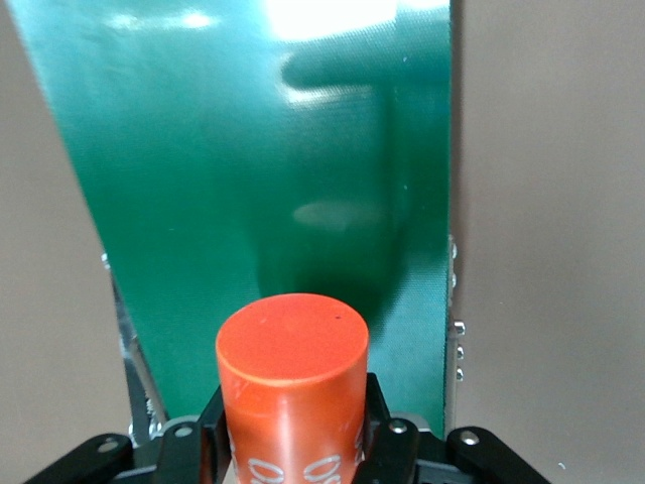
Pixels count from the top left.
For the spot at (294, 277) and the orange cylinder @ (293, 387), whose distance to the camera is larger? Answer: spot at (294, 277)
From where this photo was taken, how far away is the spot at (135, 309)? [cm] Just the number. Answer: 18.5
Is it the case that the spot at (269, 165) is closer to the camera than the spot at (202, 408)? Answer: yes
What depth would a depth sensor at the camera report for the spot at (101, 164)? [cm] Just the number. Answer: 15.7
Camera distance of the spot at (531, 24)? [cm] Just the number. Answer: 18.0
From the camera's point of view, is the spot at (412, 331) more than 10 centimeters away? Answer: yes
